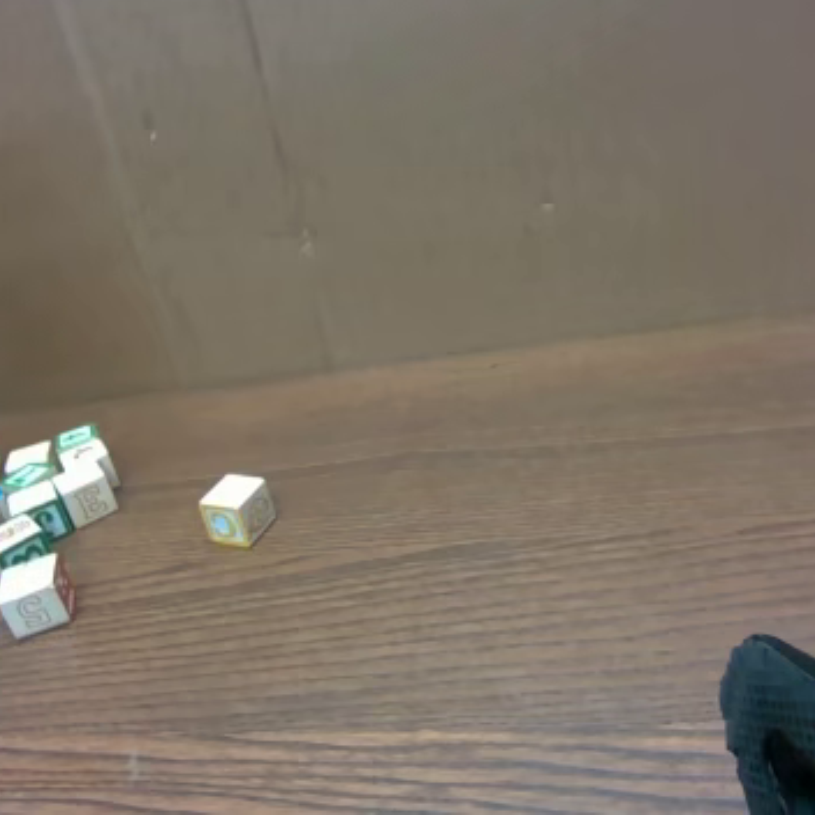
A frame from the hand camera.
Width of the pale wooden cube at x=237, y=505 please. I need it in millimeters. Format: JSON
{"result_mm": 46}
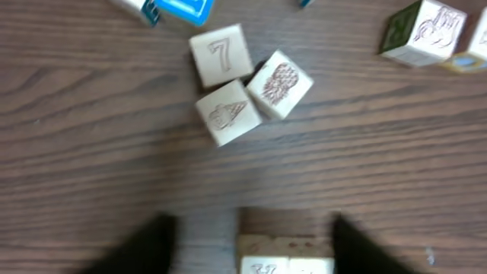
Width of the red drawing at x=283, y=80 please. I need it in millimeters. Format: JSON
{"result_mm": 14}
